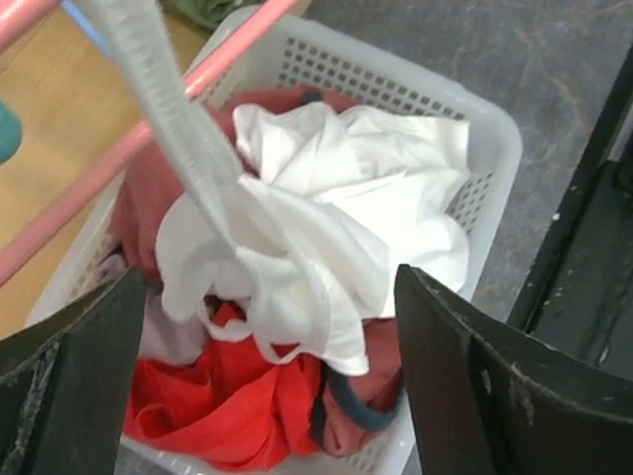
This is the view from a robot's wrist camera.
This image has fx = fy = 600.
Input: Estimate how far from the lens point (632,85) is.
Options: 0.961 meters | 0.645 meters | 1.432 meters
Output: 0.645 meters
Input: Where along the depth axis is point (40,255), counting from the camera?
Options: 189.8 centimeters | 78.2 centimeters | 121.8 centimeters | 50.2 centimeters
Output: 50.2 centimeters
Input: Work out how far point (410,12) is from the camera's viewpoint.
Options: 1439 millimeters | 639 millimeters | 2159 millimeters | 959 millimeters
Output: 639 millimeters
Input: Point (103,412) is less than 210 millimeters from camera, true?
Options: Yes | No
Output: Yes
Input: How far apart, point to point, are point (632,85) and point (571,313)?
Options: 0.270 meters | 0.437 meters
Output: 0.270 meters
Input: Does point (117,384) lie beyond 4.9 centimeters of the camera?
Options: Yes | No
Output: Yes
